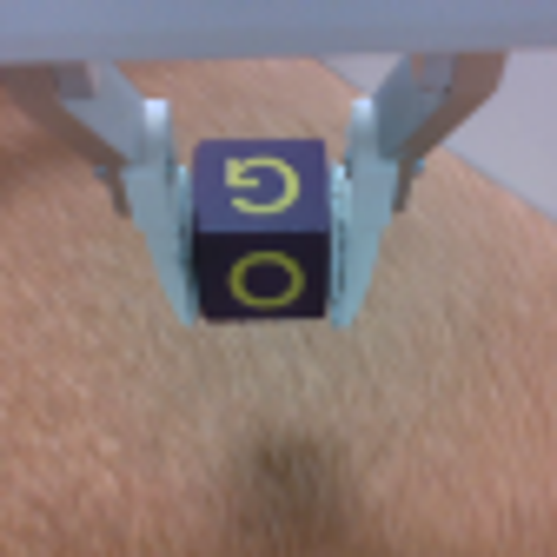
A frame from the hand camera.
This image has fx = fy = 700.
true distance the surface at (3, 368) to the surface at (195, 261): 94 mm
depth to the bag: Can't see any bag
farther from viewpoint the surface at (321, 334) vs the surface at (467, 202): The surface at (467, 202)
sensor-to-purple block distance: 183 mm
